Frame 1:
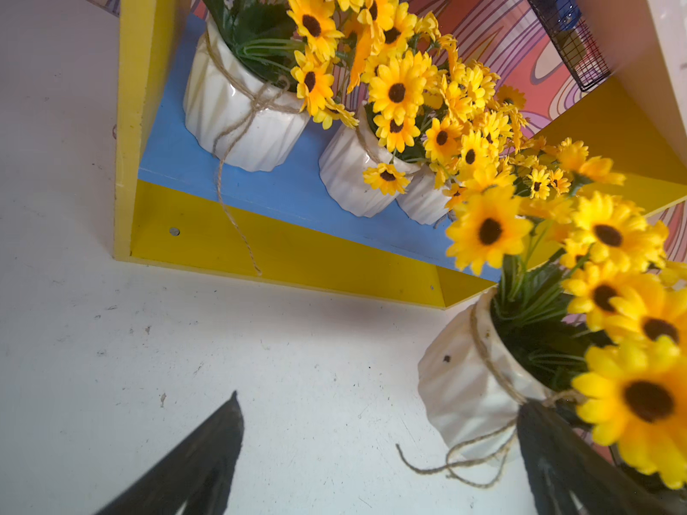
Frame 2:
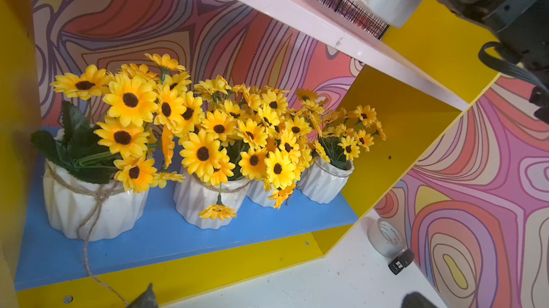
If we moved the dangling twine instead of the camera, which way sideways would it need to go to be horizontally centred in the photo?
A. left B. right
B. right
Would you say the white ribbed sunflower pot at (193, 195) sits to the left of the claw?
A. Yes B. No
A. Yes
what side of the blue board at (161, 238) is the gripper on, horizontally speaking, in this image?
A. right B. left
A. right
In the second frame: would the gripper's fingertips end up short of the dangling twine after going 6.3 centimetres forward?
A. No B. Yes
B. Yes
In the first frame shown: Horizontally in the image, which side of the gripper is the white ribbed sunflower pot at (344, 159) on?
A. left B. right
A. left
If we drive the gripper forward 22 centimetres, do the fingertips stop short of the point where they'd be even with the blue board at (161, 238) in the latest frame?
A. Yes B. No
B. No
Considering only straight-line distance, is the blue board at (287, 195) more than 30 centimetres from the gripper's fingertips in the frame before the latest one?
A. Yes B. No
B. No
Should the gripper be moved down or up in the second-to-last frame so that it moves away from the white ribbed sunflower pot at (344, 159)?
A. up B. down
B. down
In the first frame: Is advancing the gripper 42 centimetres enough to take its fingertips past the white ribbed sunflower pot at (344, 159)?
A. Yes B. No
A. Yes
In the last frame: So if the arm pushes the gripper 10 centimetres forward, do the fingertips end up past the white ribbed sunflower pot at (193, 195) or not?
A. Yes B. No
B. No
